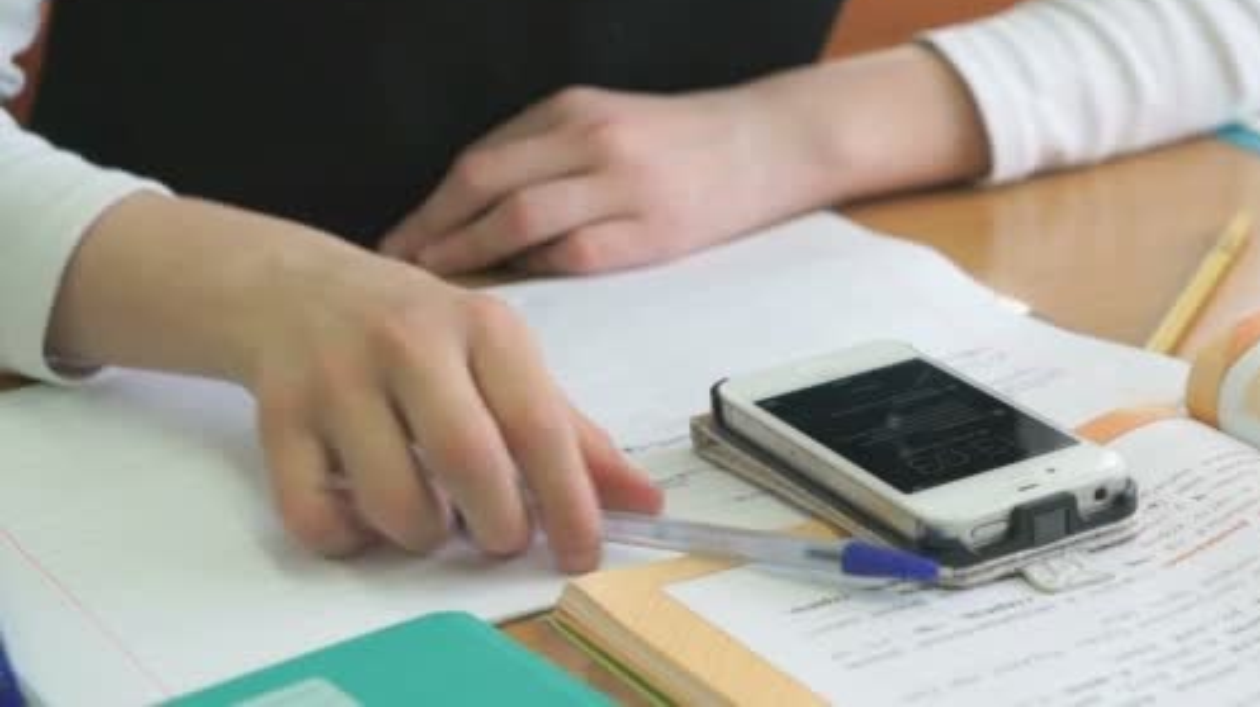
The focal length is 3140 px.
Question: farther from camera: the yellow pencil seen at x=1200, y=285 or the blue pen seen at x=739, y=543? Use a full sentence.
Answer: Looking at the yellow pencil seen at x=1200, y=285 and the blue pen seen at x=739, y=543, the one further back is the yellow pencil.

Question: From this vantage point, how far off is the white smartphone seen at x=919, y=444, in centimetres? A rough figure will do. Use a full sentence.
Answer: The camera sees the white smartphone seen at x=919, y=444 at a depth of 87 centimetres.

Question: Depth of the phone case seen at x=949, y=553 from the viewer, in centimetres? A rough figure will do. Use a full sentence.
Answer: The range from the camera to the phone case seen at x=949, y=553 is 83 centimetres.

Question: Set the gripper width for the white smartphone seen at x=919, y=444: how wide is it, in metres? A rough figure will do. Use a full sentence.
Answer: The true width of the white smartphone seen at x=919, y=444 is 0.05 metres.

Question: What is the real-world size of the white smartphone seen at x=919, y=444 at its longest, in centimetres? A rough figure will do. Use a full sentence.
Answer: The overall length of the white smartphone seen at x=919, y=444 works out to 12 centimetres.

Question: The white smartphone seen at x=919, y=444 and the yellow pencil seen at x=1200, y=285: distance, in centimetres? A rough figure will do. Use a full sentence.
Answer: The Euclidean distance from the white smartphone seen at x=919, y=444 to the yellow pencil seen at x=1200, y=285 measures 21 centimetres.

